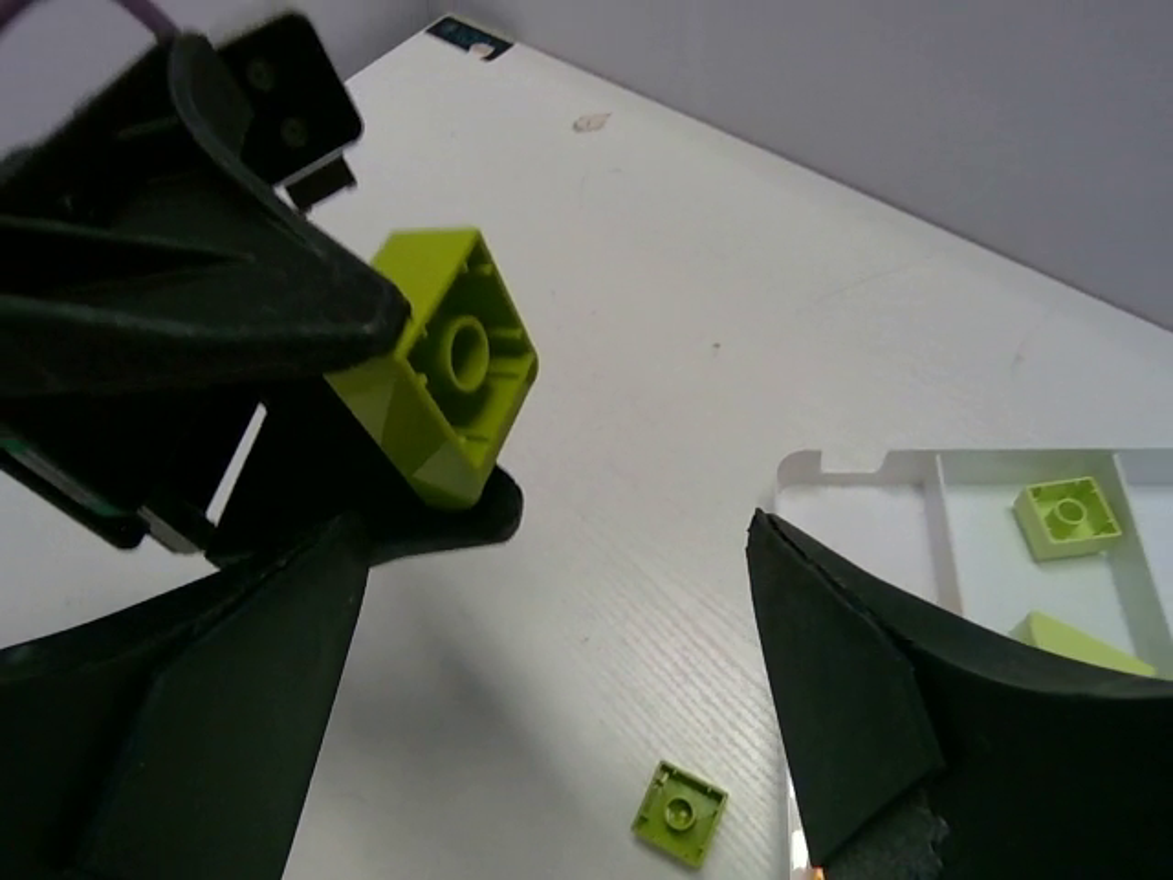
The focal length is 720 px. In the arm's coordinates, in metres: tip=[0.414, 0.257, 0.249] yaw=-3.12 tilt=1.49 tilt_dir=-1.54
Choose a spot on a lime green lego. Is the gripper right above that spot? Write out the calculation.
Lime green lego: at (459, 319)
Where the gripper would land: (653, 760)
Offset right in the picture ≈ -0.010 m
Offset up in the picture ≈ 0.020 m
Picture right, in the arm's axes = (cos(yaw), sin(yaw)) = (cos(-3.12), sin(-3.12)) = (-1.000, -0.022)
Picture up, in the arm's axes = (-sin(yaw), cos(yaw)) = (0.022, -1.000)
Move = offset right · picture right + offset up · picture up = -0.010 · (-1.000, -0.022) + 0.020 · (0.022, -1.000) = (0.010, -0.020) m
New position = tip + move = (0.414, 0.257) + (0.010, -0.020) = (0.424, 0.237) m
Distance to move = √(0.010² + (-0.020)²) = 0.022 m
Lined up (within 0.02 m)? 0.022 ≥ 0.02, so no
